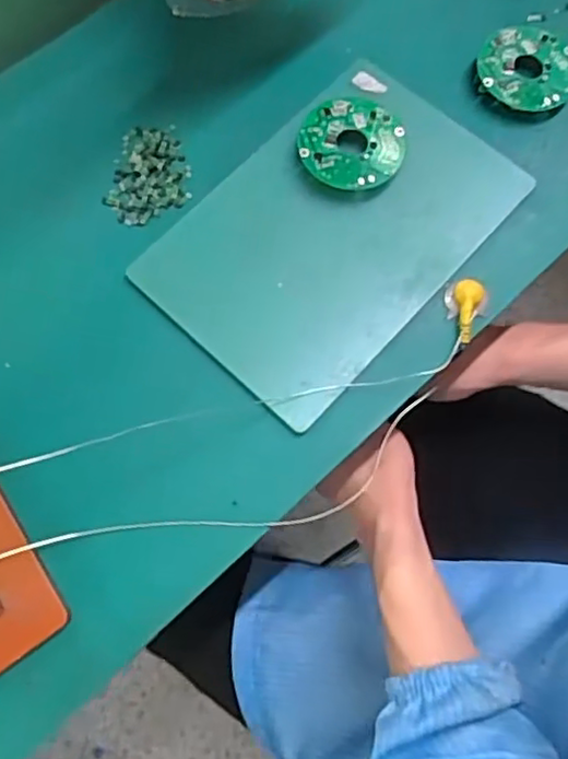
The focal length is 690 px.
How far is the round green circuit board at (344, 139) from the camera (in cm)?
43.5
